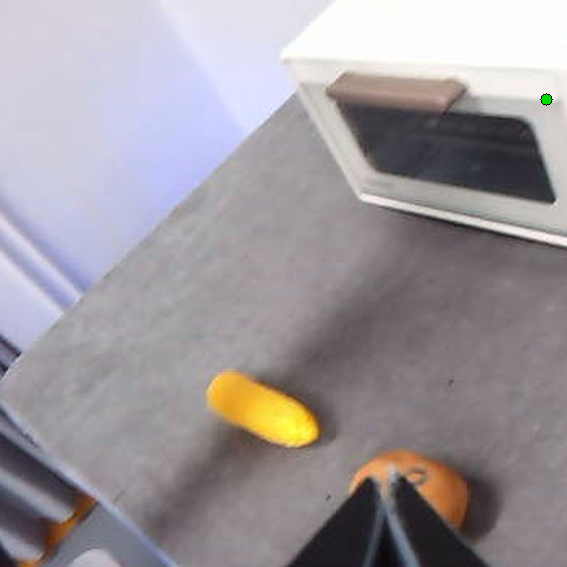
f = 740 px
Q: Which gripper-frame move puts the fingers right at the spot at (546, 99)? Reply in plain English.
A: Approximately 11.0 cm to the right, 5.0 cm up and 42.3 cm forward.
